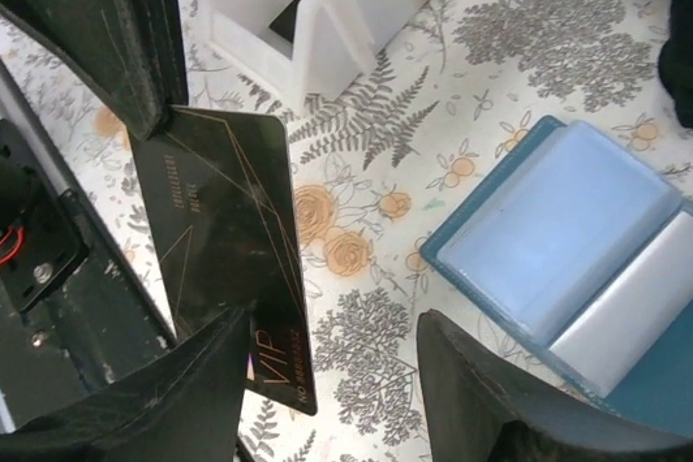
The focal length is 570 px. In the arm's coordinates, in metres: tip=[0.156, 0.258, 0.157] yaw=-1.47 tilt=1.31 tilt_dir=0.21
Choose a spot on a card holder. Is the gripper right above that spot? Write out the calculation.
Card holder: pixel (661, 301)
Going straight down, the gripper lands at: (332, 321)
Error right in the picture ≈ 0.095 m
Error up in the picture ≈ 0.032 m
Picture right, in the arm's axes = (cos(yaw), sin(yaw)) = (cos(-1.47), sin(-1.47)) = (0.101, -0.995)
Picture up, in the arm's axes = (-sin(yaw), cos(yaw)) = (0.995, 0.101)
Move = error right × picture right + error up × picture up = 0.095 × (0.101, -0.995) + 0.032 × (0.995, 0.101) = (0.041, -0.091) m
New position = tip + move = (0.156, 0.258) + (0.041, -0.091) = (0.197, 0.167) m
Length of the move = √(0.041² + (-0.091)²) = 0.100 m
Lined up (within 0.02 m)? 0.100 ≥ 0.02, so no
